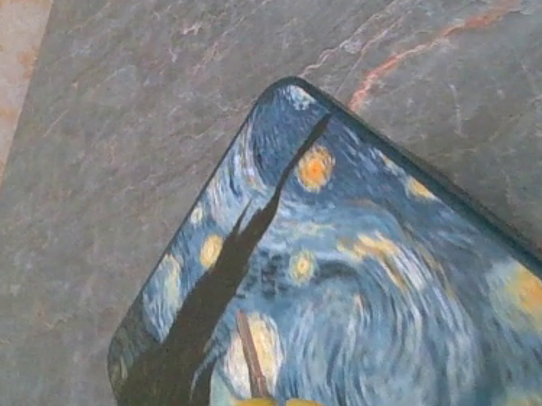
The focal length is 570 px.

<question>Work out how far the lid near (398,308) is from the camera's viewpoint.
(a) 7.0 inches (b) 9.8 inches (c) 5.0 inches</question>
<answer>(c) 5.0 inches</answer>
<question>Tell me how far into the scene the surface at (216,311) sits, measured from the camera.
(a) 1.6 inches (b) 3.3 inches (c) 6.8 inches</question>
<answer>(c) 6.8 inches</answer>
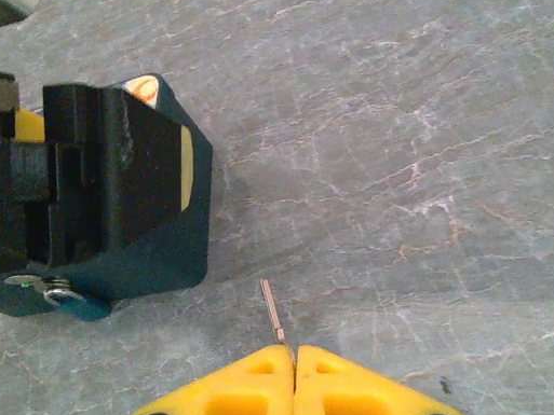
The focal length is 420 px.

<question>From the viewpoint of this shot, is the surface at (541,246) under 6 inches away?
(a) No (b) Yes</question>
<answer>(a) No</answer>
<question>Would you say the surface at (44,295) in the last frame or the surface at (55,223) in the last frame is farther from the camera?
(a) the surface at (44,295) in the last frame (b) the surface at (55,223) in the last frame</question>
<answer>(a) the surface at (44,295) in the last frame</answer>
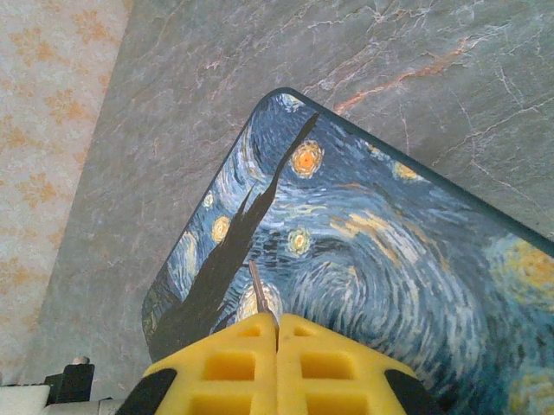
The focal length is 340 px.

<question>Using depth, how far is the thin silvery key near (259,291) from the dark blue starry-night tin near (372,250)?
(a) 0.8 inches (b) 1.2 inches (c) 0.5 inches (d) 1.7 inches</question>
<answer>(d) 1.7 inches</answer>
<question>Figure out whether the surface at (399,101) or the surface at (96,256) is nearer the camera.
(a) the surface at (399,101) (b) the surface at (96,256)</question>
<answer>(a) the surface at (399,101)</answer>
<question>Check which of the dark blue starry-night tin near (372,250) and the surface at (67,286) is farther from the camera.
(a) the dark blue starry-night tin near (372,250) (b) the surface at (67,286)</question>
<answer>(b) the surface at (67,286)</answer>
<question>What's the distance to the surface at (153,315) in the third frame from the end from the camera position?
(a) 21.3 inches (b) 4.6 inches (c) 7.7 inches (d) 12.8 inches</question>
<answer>(c) 7.7 inches</answer>
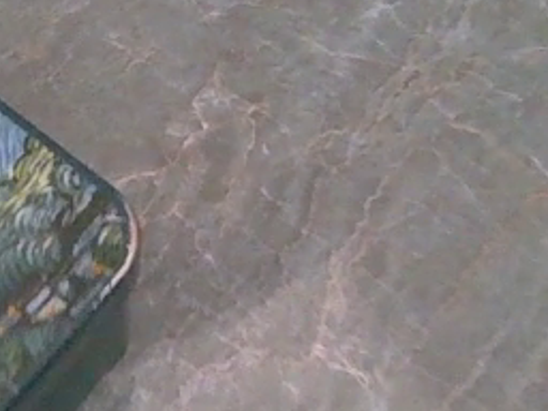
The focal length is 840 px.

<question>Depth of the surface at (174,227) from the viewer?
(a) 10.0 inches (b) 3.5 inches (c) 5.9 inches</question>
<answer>(a) 10.0 inches</answer>
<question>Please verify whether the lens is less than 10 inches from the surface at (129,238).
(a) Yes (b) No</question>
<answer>(a) Yes</answer>
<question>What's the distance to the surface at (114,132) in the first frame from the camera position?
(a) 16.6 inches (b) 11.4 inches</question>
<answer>(a) 16.6 inches</answer>
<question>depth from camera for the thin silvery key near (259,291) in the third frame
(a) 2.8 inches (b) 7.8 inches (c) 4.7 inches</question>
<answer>(c) 4.7 inches</answer>
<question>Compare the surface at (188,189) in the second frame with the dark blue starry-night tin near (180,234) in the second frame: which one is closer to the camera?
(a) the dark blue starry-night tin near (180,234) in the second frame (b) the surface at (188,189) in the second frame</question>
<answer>(b) the surface at (188,189) in the second frame</answer>
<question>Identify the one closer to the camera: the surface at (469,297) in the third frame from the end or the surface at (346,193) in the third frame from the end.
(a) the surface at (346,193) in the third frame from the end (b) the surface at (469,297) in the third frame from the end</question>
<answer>(b) the surface at (469,297) in the third frame from the end</answer>
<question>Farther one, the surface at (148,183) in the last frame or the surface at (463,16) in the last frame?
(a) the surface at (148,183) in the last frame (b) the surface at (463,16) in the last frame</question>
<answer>(b) the surface at (463,16) in the last frame</answer>
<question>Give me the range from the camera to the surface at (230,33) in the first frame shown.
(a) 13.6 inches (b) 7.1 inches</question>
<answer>(a) 13.6 inches</answer>
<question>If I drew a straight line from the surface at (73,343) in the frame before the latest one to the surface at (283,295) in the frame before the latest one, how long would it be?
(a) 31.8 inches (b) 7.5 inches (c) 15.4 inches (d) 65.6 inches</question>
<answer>(c) 15.4 inches</answer>
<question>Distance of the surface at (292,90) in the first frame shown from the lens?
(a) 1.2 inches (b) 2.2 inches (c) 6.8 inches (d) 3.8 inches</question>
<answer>(c) 6.8 inches</answer>
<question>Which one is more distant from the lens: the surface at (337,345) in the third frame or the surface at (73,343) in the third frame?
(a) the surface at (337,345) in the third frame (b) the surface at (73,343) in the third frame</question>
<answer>(b) the surface at (73,343) in the third frame</answer>
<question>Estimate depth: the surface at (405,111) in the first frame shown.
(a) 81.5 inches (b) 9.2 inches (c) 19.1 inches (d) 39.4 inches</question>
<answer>(b) 9.2 inches</answer>
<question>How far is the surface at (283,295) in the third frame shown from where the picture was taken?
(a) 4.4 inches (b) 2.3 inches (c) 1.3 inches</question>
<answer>(a) 4.4 inches</answer>
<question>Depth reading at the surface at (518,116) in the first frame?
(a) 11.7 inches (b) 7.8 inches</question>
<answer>(b) 7.8 inches</answer>
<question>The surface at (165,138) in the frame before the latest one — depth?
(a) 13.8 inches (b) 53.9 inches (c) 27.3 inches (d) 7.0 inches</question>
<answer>(a) 13.8 inches</answer>
